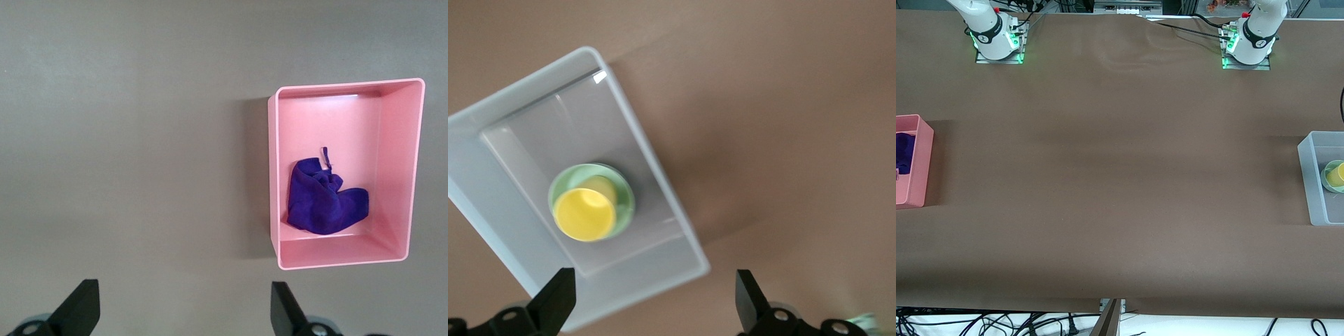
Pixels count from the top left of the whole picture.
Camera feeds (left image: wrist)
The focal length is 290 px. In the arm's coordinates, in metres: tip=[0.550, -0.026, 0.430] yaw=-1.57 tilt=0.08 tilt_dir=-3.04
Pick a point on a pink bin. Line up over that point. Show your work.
Pink bin: at (274, 181)
Spot straight below the gripper: (198, 168)
Gap right in the image ≈ 0.142 m
Gap up in the image ≈ -0.019 m
Image right, in the arm's axes = (cos(yaw), sin(yaw)) = (cos(-1.57), sin(-1.57)) = (0.001, -1.000)
Image up, in the arm's axes = (-sin(yaw), cos(yaw)) = (1.000, 0.001)
Move = gap right × image right + gap up × image up = 0.142 × (0.001, -1.000) + (-0.019) × (1.000, 0.001) = (-0.019, -0.142) m
Target = tip + move = (0.550, -0.026) + (-0.019, -0.142) = (0.531, -0.168) m
Distance to move = √((-0.019)² + (-0.142)²) = 0.143 m
Lined up to begin with (within 0.02 m)? 0.143 ≥ 0.02, so no
